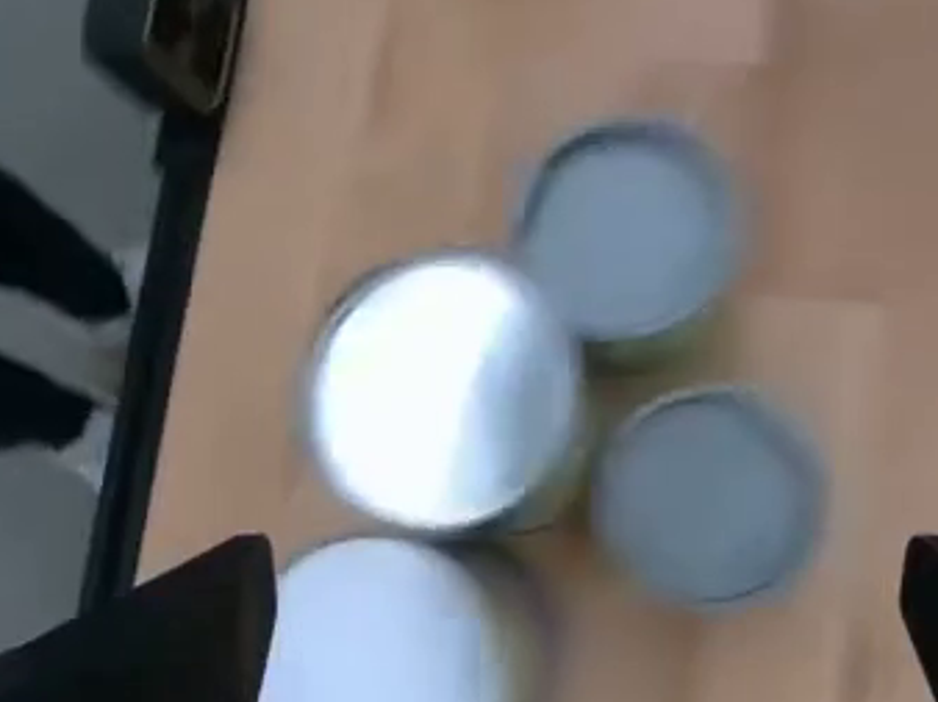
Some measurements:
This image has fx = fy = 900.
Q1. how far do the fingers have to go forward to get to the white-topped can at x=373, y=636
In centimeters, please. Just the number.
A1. 7.9

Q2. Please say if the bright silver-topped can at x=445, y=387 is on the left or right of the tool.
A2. left

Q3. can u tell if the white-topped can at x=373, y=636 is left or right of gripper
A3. left

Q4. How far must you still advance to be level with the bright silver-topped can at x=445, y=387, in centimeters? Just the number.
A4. 10.8

